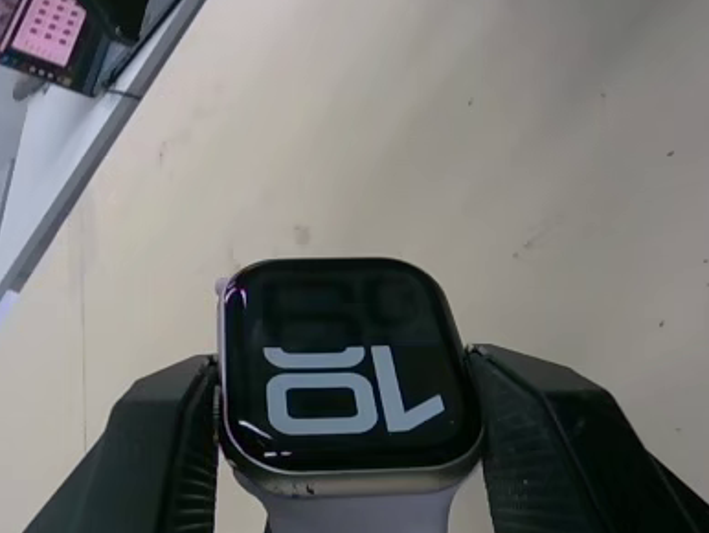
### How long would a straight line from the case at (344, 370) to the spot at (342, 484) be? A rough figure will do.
Approximately 16mm.

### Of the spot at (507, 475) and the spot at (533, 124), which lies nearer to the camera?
The closer one is the spot at (507, 475).

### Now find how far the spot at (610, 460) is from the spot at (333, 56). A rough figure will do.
I get 353mm.

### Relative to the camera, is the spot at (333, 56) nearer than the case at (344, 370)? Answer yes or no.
no

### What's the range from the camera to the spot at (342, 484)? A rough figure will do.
Somewhere near 84mm.

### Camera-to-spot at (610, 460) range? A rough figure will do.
About 68mm.

